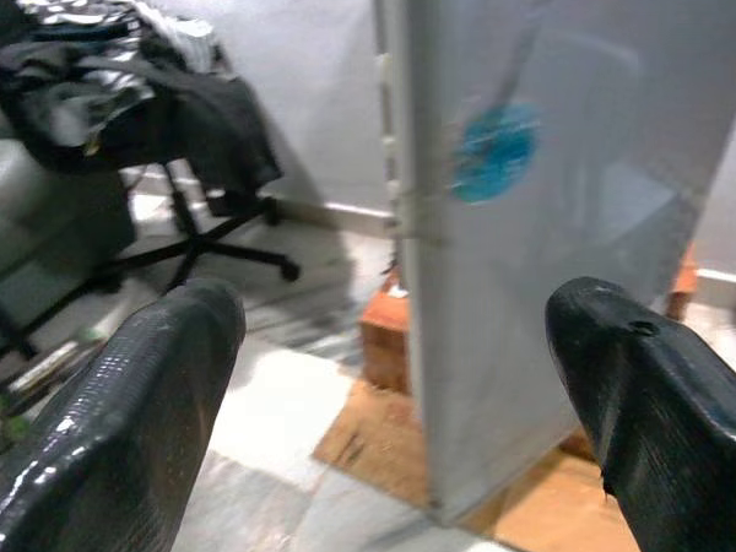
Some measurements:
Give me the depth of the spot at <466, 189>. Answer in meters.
0.36

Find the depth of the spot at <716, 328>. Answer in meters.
1.08

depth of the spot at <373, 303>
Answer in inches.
40

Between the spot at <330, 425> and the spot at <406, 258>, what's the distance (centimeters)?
69

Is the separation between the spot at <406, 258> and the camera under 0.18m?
no

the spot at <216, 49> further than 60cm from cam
yes

